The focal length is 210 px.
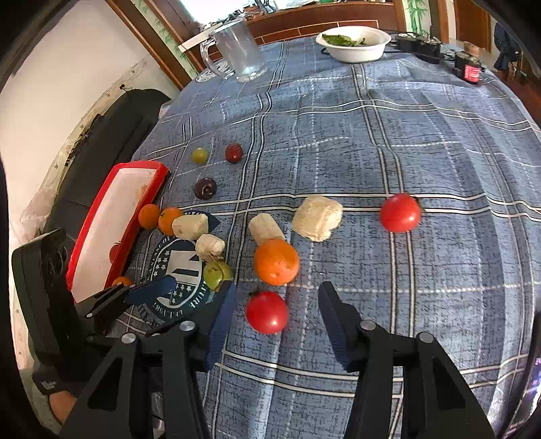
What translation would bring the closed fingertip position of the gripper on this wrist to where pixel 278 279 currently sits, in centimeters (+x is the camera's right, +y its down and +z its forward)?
(0.1, -0.1, 2.4)

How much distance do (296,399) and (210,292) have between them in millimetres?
129

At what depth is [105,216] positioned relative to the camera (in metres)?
0.324

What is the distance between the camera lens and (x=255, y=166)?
23.7 centimetres

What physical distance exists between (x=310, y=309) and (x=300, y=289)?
19mm

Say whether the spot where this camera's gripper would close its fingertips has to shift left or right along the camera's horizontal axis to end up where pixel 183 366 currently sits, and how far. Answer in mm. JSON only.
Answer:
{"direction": "left", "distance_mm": 32}

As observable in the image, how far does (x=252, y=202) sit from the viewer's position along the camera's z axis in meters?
0.218

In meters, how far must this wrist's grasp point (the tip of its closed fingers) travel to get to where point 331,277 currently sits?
0.054

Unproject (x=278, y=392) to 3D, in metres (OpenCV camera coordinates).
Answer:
(0.002, 0.129, 0.130)

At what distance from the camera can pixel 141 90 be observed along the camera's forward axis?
2.899ft

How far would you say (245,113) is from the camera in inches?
11.94

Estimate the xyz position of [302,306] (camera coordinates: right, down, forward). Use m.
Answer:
(0.021, 0.059, 0.158)

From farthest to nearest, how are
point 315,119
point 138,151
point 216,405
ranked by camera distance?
1. point 138,151
2. point 315,119
3. point 216,405

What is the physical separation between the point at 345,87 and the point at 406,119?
112mm

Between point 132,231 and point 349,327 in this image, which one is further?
point 132,231

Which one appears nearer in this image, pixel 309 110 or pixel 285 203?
pixel 285 203

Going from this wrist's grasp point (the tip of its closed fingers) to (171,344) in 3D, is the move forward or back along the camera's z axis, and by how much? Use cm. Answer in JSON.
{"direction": "back", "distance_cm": 6.6}

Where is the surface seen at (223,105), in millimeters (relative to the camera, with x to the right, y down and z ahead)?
(-90, -218, 302)

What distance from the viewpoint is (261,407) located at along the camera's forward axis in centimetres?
12.6

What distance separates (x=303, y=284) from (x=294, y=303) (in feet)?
0.056

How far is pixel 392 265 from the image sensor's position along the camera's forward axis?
0.146 m

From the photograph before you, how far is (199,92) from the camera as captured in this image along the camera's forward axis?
432mm

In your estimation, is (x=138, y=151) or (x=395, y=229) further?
(x=138, y=151)

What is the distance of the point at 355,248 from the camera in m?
0.164

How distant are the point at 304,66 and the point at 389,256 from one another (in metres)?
0.404

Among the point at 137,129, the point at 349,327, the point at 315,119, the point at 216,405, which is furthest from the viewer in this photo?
the point at 137,129

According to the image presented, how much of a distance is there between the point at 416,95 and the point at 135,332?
0.507 m
